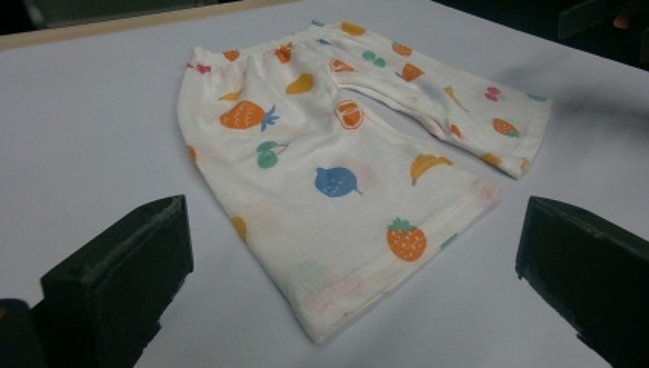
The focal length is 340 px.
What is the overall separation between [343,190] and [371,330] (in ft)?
0.294

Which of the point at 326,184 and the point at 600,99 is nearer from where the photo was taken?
the point at 326,184

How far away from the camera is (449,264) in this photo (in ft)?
0.617

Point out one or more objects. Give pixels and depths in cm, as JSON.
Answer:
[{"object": "shorts", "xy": [337, 168], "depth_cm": 23.2}]

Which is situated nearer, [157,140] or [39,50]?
[157,140]

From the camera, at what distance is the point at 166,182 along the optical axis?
20.8 centimetres

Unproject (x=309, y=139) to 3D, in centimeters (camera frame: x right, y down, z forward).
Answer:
(-1.1, -3.3, 24.6)

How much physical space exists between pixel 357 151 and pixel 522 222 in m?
0.119

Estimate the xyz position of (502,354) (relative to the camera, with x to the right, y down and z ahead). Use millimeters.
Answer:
(83, 80, 155)

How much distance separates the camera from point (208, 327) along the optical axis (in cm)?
14.8

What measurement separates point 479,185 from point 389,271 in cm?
10.2

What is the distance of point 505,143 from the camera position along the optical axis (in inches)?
11.01

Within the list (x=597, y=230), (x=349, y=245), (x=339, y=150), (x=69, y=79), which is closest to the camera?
(x=597, y=230)

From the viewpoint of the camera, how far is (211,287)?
16.2cm

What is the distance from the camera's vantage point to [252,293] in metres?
0.162

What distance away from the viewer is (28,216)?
0.587ft

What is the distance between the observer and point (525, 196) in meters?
0.237

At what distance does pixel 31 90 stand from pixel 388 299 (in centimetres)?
30.9
